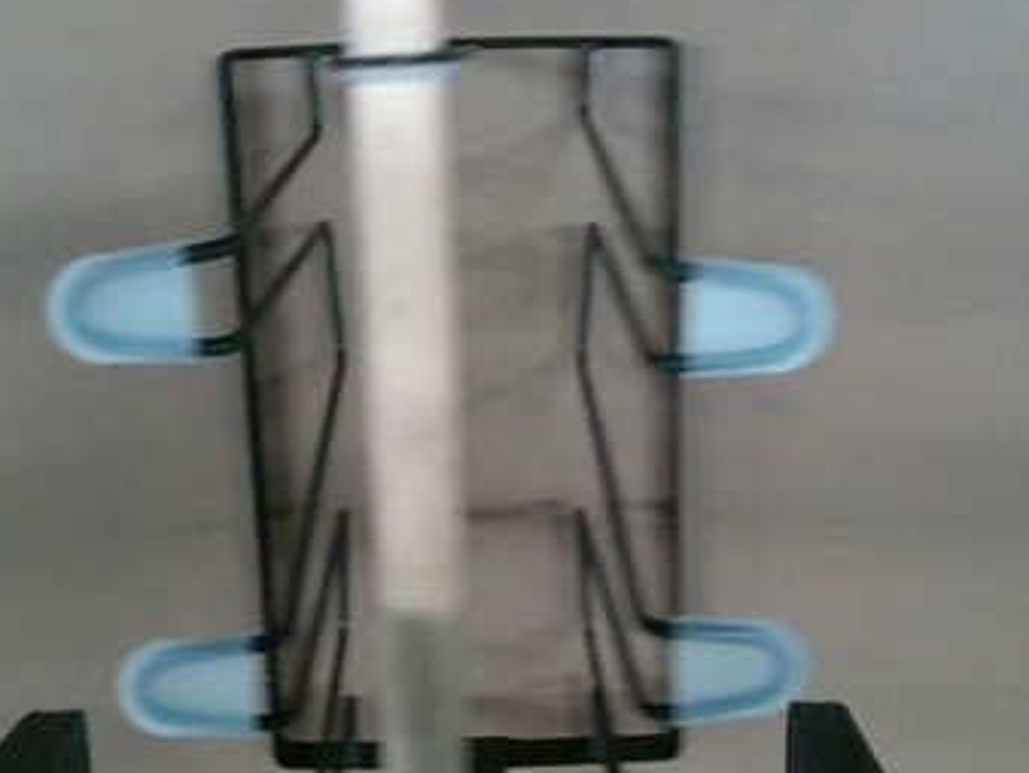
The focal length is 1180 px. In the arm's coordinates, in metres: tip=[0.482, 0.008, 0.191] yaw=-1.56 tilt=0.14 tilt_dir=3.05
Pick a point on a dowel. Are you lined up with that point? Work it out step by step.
Dowel: at (406, 454)
Going straight down, the gripper lands at: (492, 338)
Gap right in the image ≈ -0.013 m
Gap up in the image ≈ 0.011 m (measured parallel to the ground, though from here the point appears below the landing spot)
Image right, in the arm's axes = (cos(yaw), sin(yaw)) = (cos(-1.56), sin(-1.56)) = (0.011, -1.000)
Image up, in the arm's axes = (-sin(yaw), cos(yaw)) = (1.000, 0.011)
Move = gap right * image right + gap up * image up = -0.013 * (0.011, -1.000) + 0.011 * (1.000, 0.011) = (0.011, 0.013) m
Target = tip + move = (0.482, 0.008) + (0.011, 0.013) = (0.493, 0.021) m
Distance to move = sqrt(0.011^2 + 0.013^2) = 0.017 m
Lined up (within 0.02 m)? 0.017 < 0.02, so yes
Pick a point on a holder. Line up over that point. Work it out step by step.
Holder: at (680, 454)
Going straight down, the gripper lands at: (492, 338)
Gap right in the image ≈ 0.057 m
Gap up in the image ≈ -0.039 m
Image right, in the arm's axes = (cos(yaw), sin(yaw)) = (cos(-1.56), sin(-1.56)) = (0.011, -1.000)
Image up, in the arm's axes = (-sin(yaw), cos(yaw)) = (1.000, 0.011)
Move = gap right * image right + gap up * image up = 0.057 * (0.011, -1.000) + (-0.039) * (1.000, 0.011) = (-0.038, -0.057) m
Target = tip + move = (0.482, 0.008) + (-0.038, -0.057) = (0.444, -0.049) m
Distance to move = sqrt((-0.038)^2 + (-0.057)^2) = 0.069 m
Already lined up (within 0.02 m)? 0.069 >= 0.02, so no
